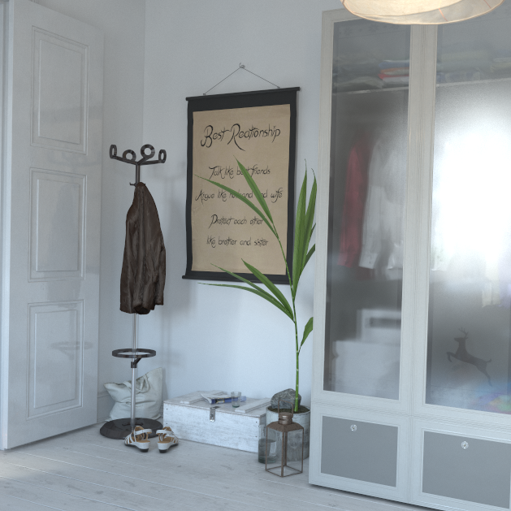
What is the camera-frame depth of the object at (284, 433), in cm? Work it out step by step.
Edge pixels: (281, 400), (279, 476)
Physical span across the line of sight ≈ 37.1 cm
Span in the image = sqrt((281 - 279)^2 + (476 - 400)^2) = 76 px
Focal length ≈ 720 px
Distance from the camera = focal length * physical span / span in the image = 720 * 37.1 / 76 = 351.5 cm
